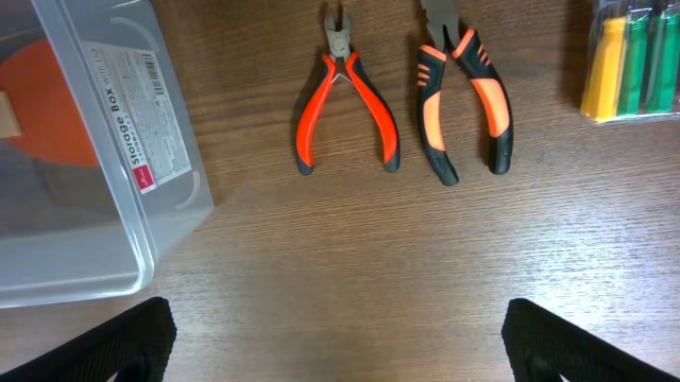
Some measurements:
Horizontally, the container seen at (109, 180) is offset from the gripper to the left.
